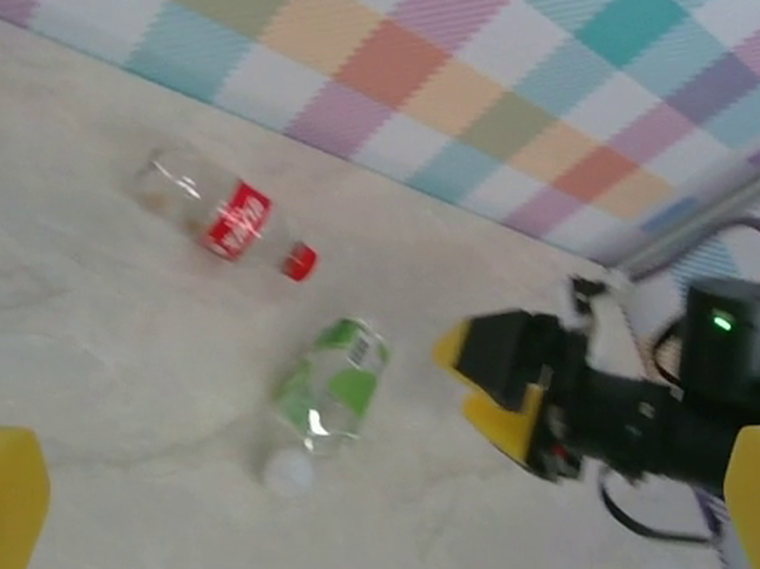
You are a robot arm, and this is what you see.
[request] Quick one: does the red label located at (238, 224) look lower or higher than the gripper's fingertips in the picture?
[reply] higher
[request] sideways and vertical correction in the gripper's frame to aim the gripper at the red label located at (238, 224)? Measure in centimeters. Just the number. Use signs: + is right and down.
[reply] (-10.9, 17.3)
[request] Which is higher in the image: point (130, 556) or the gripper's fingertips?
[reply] the gripper's fingertips
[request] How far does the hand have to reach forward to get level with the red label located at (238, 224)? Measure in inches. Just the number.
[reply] 15.8
